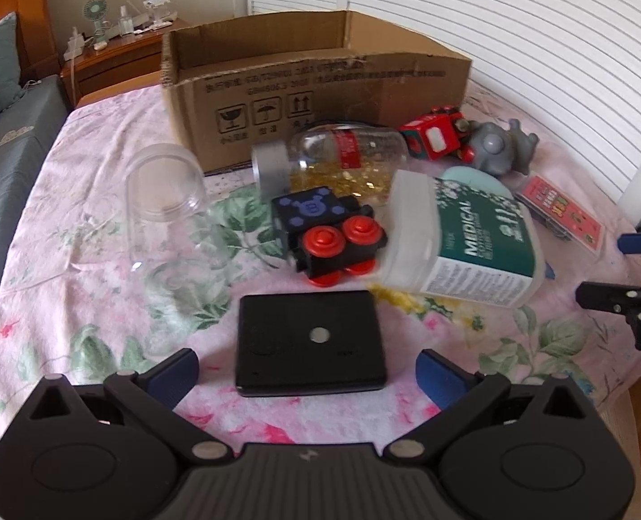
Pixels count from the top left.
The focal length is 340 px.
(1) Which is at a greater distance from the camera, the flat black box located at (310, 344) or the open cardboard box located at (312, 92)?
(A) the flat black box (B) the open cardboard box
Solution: (B) the open cardboard box
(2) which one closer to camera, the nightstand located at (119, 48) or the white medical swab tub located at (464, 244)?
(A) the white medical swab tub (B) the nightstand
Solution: (A) the white medical swab tub
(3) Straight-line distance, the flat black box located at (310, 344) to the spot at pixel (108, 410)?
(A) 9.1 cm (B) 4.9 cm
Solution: (A) 9.1 cm
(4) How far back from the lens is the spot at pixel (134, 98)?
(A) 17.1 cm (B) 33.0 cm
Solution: (B) 33.0 cm
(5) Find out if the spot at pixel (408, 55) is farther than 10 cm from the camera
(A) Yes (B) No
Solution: (A) Yes
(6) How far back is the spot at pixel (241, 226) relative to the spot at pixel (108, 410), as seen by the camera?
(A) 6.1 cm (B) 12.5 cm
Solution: (B) 12.5 cm
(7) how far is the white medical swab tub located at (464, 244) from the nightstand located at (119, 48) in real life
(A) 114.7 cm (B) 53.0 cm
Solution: (A) 114.7 cm
